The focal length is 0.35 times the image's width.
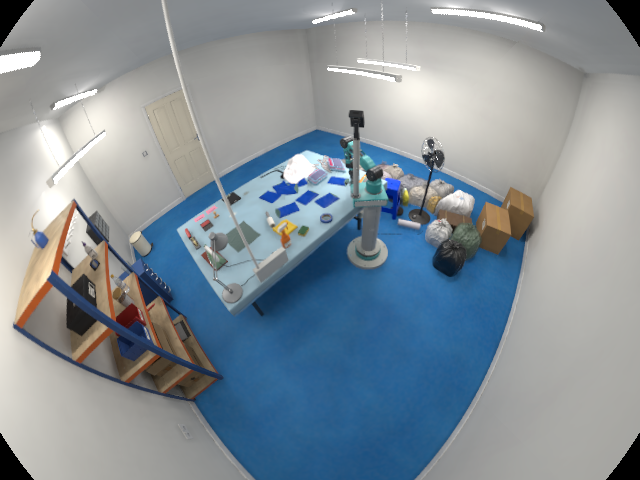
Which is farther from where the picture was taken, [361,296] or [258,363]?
[361,296]

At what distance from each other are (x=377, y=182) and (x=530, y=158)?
292.4 centimetres

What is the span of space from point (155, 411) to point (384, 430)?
5.906 ft

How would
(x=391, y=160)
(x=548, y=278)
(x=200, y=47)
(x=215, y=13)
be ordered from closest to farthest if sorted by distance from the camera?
(x=215, y=13) < (x=548, y=278) < (x=200, y=47) < (x=391, y=160)

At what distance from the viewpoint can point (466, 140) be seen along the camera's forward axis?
9.818ft

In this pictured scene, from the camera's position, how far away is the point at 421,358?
1744 mm

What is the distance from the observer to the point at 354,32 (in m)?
2.947

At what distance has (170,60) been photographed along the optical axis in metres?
2.233

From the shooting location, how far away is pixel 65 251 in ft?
3.238

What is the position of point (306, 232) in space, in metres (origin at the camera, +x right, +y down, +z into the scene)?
(-0.113, -0.063, 1.884)

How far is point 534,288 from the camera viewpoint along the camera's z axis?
5.008 ft

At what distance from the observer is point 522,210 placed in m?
2.203

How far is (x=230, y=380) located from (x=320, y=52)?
5.876m

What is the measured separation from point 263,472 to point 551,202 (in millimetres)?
4410

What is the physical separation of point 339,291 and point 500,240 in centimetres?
216.5

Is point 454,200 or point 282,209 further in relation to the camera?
point 454,200

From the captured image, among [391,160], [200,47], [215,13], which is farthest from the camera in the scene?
[391,160]

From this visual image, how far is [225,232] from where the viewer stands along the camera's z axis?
200.5 cm

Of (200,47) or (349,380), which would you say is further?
(200,47)

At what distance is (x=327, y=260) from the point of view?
261.1 cm

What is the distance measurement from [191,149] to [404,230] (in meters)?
3.872

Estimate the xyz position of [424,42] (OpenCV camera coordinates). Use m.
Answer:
(1.673, -3.162, 2.334)

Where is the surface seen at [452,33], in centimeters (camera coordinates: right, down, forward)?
(198.6, -309.6, 191.8)
